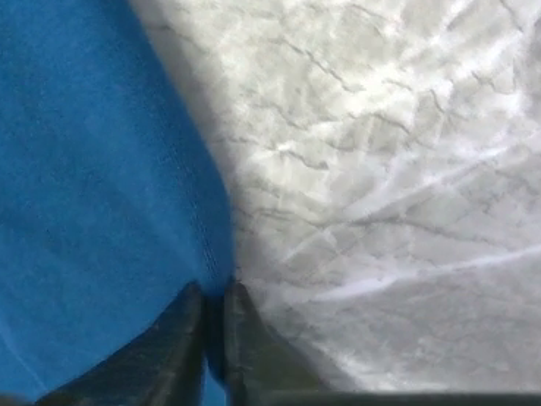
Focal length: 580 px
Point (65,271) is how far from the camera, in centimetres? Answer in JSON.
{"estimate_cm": 15.4}
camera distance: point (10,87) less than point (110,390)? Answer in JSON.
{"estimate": false}
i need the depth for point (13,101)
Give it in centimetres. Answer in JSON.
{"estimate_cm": 13.1}
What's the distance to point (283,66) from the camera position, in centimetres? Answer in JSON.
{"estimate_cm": 11.9}
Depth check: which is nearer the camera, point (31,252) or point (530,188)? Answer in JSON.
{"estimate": "point (530,188)"}
